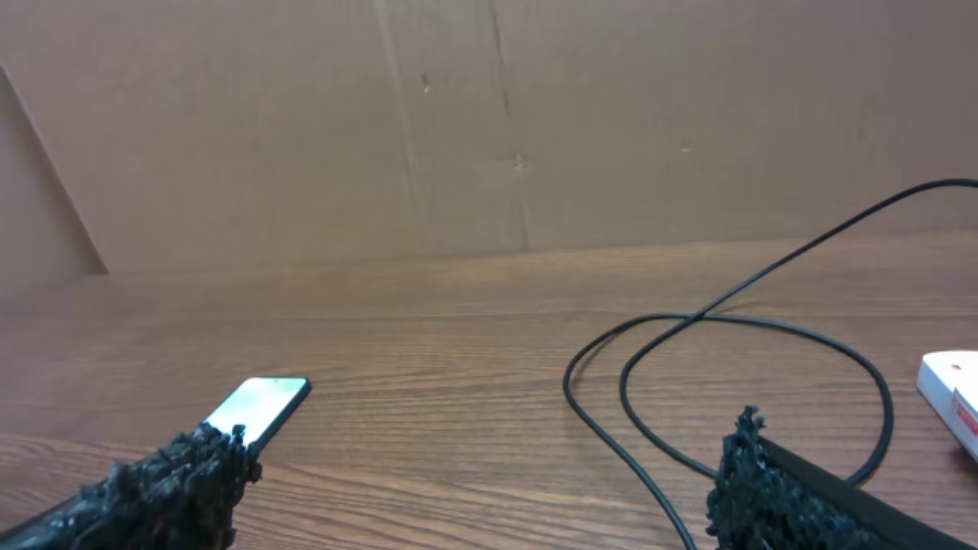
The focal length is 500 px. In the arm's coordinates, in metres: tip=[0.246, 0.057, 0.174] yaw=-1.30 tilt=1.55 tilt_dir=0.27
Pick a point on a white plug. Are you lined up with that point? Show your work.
White plug: at (949, 367)
Going straight down, the gripper lands: below the image
Offset right in the image ≈ 0.266 m
Offset up in the image ≈ 0.184 m
Image right, in the arm's axes = (cos(yaw), sin(yaw)) = (cos(-1.30), sin(-1.30)) = (0.267, -0.964)
Image up, in the arm's axes = (-sin(yaw), cos(yaw)) = (0.964, 0.267)
Move = offset right × image right + offset up × image up = 0.266 × (0.267, -0.964) + 0.184 × (0.964, 0.267) = (0.248, -0.207) m
Target = tip + move = (0.246, 0.057) + (0.248, -0.207) = (0.494, -0.150) m
Distance to move = √(0.248² + (-0.207)²) = 0.323 m
Lined up (within 0.02 m)? 0.323 ≥ 0.02, so no
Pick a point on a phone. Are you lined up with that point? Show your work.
Phone: at (260, 405)
Going straight down, the gripper lands: below the image
Offset right in the image ≈ -0.235 m
Offset up in the image ≈ 0.270 m
Image right, in the arm's axes = (cos(yaw), sin(yaw)) = (cos(-1.30), sin(-1.30)) = (0.267, -0.964)
Image up, in the arm's axes = (-sin(yaw), cos(yaw)) = (0.964, 0.267)
Move = offset right × image right + offset up × image up = -0.235 × (0.267, -0.964) + 0.270 × (0.964, 0.267) = (0.198, 0.299) m
Target = tip + move = (0.246, 0.057) + (0.198, 0.299) = (0.444, 0.356) m
Distance to move = √(0.198² + 0.299²) = 0.359 m
Lined up (within 0.02 m)? 0.359 ≥ 0.02, so no
